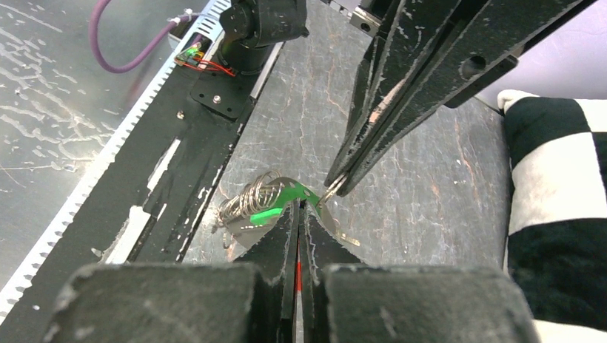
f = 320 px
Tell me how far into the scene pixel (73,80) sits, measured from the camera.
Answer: 369mm
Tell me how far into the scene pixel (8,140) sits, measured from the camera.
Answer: 324mm
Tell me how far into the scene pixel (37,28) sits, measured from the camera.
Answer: 372mm
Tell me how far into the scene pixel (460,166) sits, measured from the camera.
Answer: 594mm
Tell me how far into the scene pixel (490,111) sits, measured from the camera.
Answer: 698mm
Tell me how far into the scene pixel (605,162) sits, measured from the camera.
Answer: 473mm
